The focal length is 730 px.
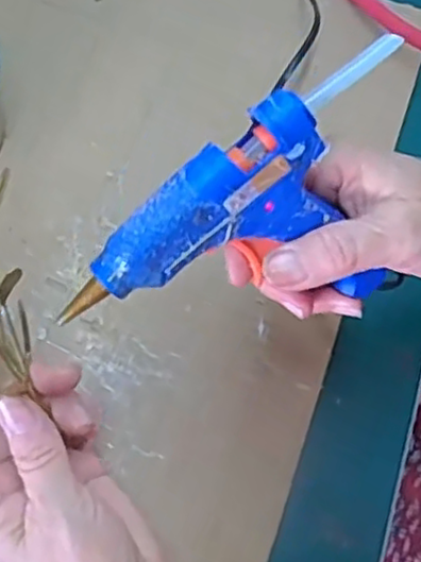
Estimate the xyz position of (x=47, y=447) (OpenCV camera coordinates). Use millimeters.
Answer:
(-69, 70, 306)

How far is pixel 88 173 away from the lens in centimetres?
44.8

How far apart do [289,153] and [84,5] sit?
0.962ft

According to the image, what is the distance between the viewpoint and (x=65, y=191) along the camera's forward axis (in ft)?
1.441

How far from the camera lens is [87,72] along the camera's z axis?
1.573ft

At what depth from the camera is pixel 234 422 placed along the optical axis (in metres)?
0.403

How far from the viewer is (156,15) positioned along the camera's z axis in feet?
1.627

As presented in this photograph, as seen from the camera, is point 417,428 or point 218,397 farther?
point 417,428

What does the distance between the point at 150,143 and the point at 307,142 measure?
0.669 feet

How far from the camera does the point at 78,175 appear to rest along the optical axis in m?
0.446

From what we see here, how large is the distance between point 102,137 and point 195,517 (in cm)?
23.6

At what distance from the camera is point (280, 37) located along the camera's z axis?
1.635 feet

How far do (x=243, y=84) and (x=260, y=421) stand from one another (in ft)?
0.741

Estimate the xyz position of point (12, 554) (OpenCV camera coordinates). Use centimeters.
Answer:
(-8.0, 10.9, 29.4)

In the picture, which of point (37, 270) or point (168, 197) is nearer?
point (168, 197)

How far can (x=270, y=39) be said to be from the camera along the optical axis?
499 mm

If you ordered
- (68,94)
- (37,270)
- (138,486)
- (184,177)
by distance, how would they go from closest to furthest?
(184,177), (138,486), (37,270), (68,94)

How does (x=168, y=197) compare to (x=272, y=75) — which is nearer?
(x=168, y=197)

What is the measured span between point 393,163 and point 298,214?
0.163ft

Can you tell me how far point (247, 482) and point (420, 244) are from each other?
6.58 inches

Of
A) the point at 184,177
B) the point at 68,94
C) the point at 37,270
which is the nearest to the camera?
the point at 184,177

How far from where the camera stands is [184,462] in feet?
1.282

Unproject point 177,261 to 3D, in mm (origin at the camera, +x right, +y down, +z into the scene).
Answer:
(-13, -8, 280)
